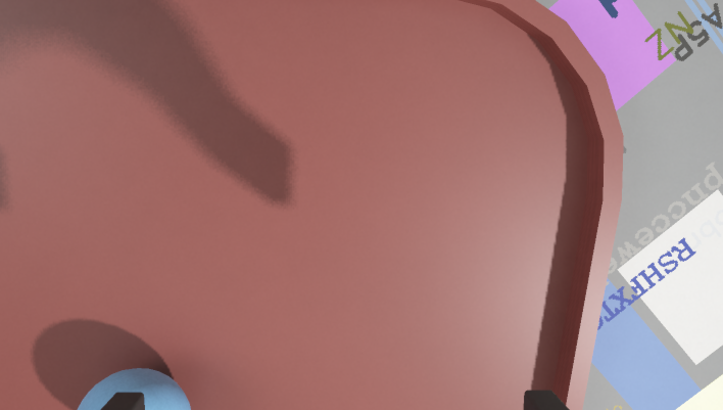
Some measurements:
d(the ball seen at (159, 408), the tray seen at (251, 202)) ... 6.6 cm
measured distance point (237, 92) to point (466, 329) ... 10.6 cm
the ball seen at (159, 408) distance from viewpoint ... 16.4 cm
the tray seen at (251, 202) distance from lens ... 17.8 cm
farther from camera (point (641, 385) vs point (455, 87)) ... point (641, 385)
sensor-to-point (377, 231) distance ... 18.3 cm
camera range to point (466, 329) ... 19.3 cm
